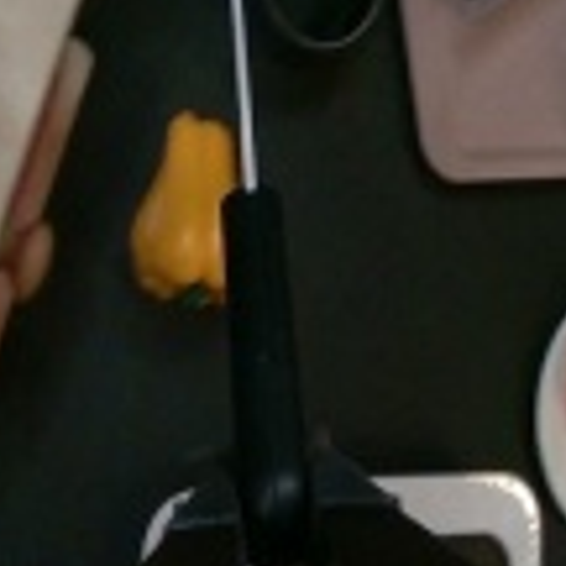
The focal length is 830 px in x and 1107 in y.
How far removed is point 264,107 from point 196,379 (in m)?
0.099

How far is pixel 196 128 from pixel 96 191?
5.4cm

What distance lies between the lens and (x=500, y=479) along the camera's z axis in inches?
14.40

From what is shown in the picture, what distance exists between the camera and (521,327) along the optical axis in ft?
1.325

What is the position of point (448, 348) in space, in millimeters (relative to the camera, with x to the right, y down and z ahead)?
(79, 24, 396)

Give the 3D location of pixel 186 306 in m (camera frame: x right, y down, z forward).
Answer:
(-0.044, 0.008, 0.370)

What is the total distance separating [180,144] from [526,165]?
6.60 inches

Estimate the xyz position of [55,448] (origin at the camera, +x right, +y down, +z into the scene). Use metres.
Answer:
(-0.101, 0.055, 0.357)

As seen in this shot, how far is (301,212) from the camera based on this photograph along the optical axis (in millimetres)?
384

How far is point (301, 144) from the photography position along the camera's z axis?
38.5 centimetres

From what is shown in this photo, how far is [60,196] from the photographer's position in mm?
361

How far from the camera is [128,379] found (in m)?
0.365

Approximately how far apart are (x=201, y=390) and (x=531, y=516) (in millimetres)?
154

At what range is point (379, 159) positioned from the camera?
39.2 centimetres

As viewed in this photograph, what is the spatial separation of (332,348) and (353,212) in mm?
49

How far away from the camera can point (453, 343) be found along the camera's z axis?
39.7 centimetres

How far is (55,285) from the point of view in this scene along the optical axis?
0.360 metres

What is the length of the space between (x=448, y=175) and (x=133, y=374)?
16.0 centimetres
